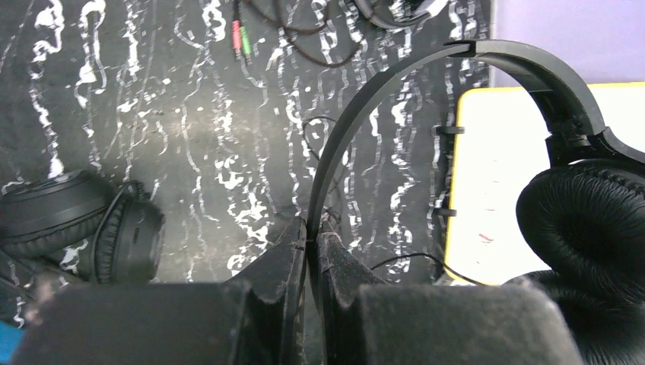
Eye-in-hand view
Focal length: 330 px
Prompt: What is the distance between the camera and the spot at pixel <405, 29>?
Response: 54.8 centimetres

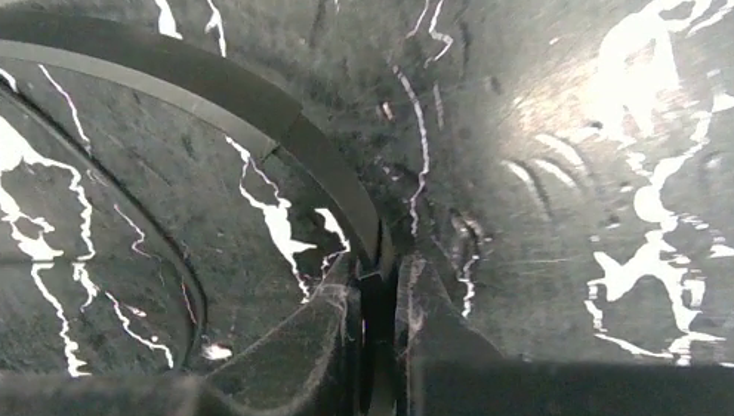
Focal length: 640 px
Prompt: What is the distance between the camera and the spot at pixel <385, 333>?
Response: 13.6 centimetres

